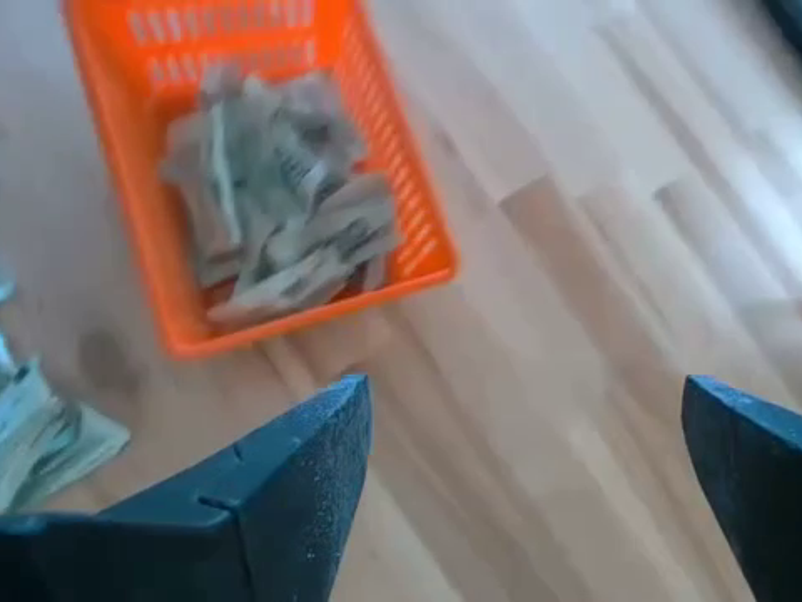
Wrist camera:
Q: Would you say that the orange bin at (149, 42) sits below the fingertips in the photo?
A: No.
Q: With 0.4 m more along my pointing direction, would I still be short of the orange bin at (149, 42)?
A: No
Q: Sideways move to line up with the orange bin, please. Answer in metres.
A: Approximately 0.155 m to the left.
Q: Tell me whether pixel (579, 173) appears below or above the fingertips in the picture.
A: Pixel (579, 173) appears above the fingertips in the picture.
